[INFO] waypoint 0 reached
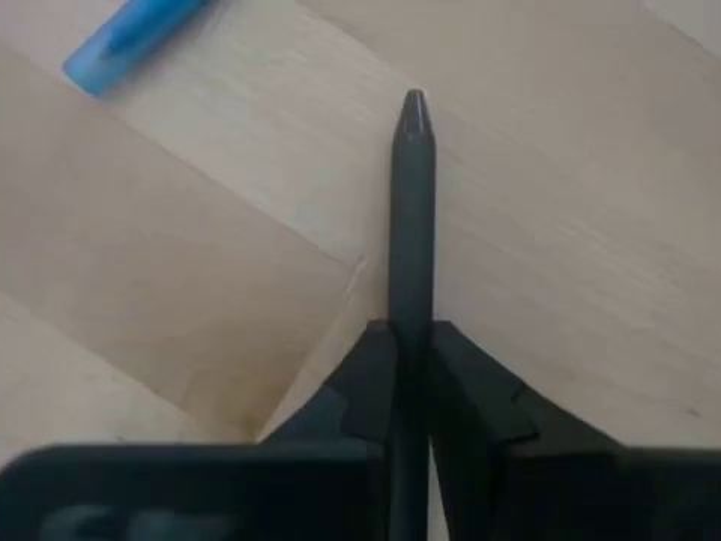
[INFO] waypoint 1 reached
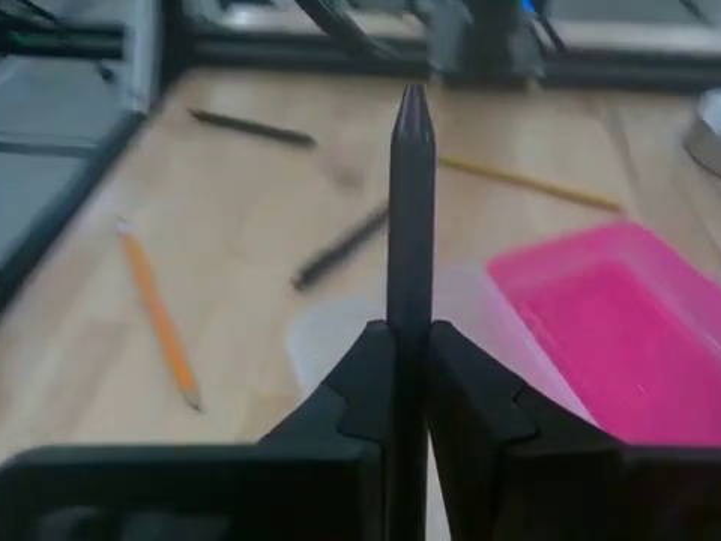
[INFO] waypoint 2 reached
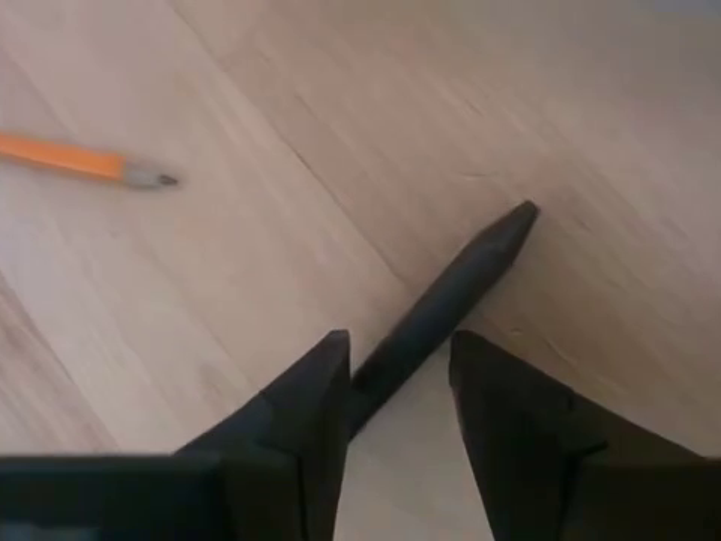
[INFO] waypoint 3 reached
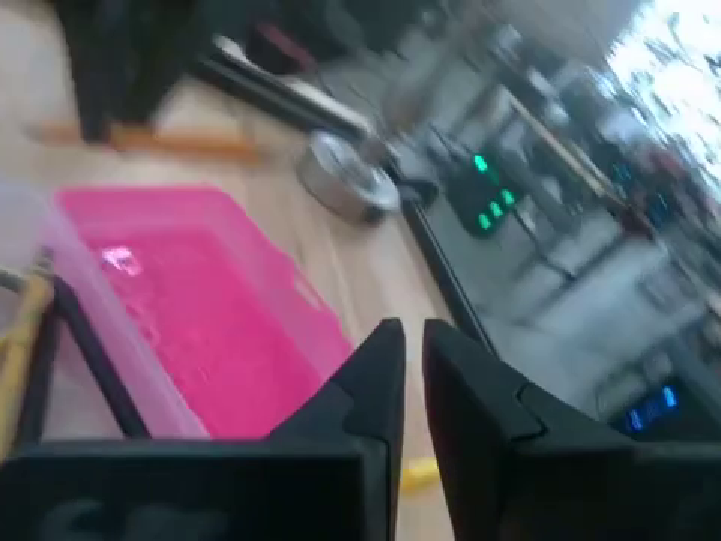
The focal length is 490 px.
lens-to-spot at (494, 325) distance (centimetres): 300
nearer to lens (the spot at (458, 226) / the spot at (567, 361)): spot at (567, 361)
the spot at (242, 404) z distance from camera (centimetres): 29
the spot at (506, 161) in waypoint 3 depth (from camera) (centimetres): 386
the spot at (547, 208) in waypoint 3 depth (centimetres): 366
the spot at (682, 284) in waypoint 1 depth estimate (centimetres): 32
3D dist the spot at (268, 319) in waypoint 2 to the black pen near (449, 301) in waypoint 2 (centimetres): 4
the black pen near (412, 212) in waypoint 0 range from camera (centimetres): 11
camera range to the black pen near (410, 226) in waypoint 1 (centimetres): 11
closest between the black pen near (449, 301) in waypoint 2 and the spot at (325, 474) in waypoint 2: spot at (325, 474) in waypoint 2
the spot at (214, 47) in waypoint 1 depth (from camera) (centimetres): 58
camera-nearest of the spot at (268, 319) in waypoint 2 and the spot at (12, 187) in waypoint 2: spot at (268, 319) in waypoint 2
